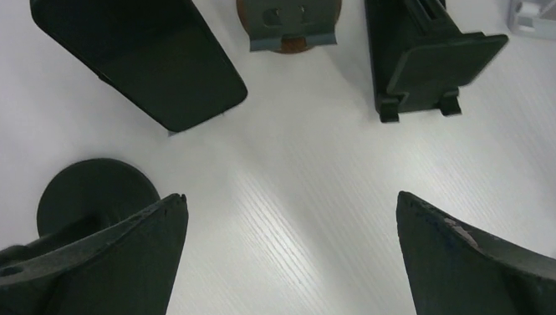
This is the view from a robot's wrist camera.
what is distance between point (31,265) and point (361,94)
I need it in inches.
11.3 in

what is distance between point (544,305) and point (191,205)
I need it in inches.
12.1 in

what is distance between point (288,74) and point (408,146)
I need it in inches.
5.0 in

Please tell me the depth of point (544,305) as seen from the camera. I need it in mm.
59 mm

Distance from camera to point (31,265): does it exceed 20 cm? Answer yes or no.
No

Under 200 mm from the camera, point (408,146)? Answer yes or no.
No

